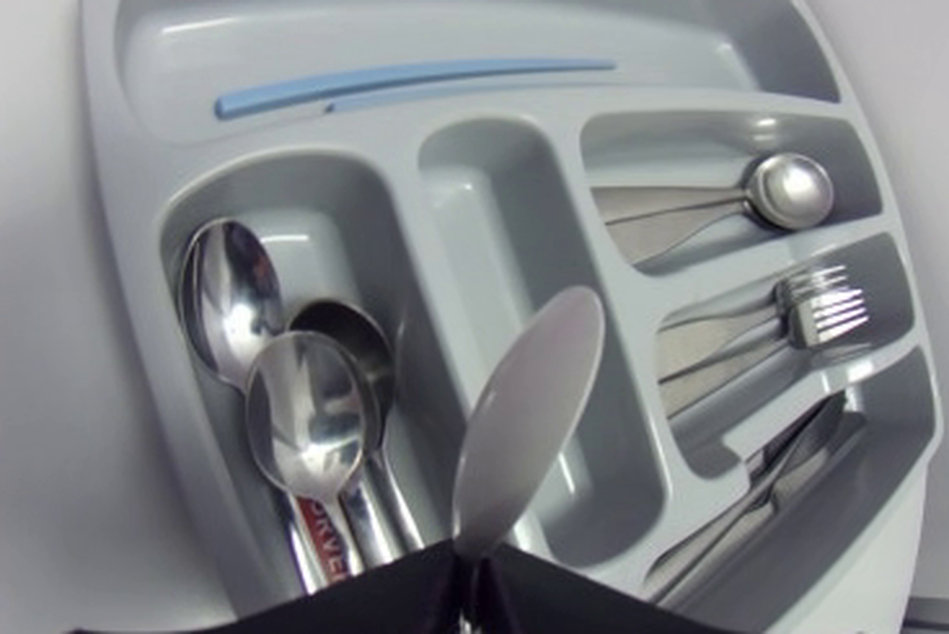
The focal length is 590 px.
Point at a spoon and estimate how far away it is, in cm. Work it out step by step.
Pixel: (314, 412)
Endpoints: (282, 489), (338, 344)
Size in the image = sqrt((338 - 282)**2 + (489 - 344)**2) = 155 px
Physical size ~ 3.7 cm
Distance from the camera = focal length * physical size / size in the image = 590 * 3.7 / 155 = 14.1 cm
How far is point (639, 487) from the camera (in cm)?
17.1
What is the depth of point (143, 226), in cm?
11.4
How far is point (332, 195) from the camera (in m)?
0.146
